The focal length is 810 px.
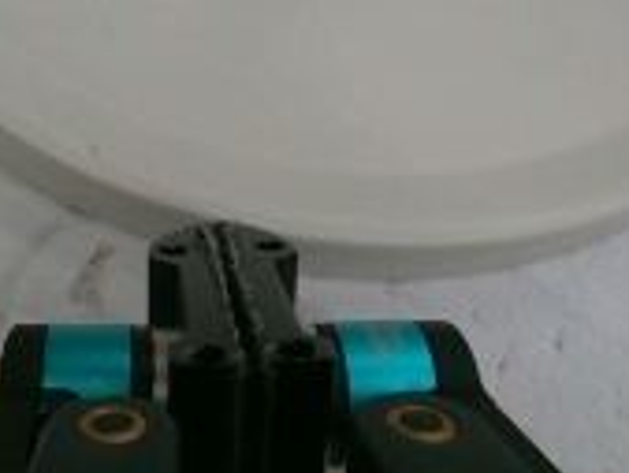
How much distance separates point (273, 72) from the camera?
0.433 feet

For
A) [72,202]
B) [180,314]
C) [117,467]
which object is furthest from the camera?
[72,202]

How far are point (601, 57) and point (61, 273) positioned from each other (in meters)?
0.096

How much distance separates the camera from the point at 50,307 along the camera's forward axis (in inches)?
4.57

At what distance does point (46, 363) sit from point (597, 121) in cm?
10.1

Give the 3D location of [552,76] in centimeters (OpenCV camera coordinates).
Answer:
(3.7, -2.6, 14.4)

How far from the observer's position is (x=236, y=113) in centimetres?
12.7

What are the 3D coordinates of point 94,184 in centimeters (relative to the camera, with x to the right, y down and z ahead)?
(-3.2, -0.8, 11.7)

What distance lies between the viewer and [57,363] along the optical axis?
77 mm

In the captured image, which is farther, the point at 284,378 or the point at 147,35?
the point at 147,35

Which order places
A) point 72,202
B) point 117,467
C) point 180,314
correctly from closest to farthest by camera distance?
point 117,467 → point 180,314 → point 72,202

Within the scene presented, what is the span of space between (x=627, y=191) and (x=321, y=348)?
0.257 ft

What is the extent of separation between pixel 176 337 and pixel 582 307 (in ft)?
0.272

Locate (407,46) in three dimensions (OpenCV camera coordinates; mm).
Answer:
(14, -31, 140)

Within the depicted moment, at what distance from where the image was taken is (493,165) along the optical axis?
0.135 meters

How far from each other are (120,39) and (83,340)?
6.3cm

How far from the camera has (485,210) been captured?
13.2cm

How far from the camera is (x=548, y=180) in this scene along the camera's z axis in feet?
0.448

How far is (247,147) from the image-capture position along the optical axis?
0.411 feet

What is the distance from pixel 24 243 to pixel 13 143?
1.6cm

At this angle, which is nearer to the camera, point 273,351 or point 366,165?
point 273,351

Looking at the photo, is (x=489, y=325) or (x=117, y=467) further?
(x=489, y=325)

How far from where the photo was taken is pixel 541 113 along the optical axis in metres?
0.141
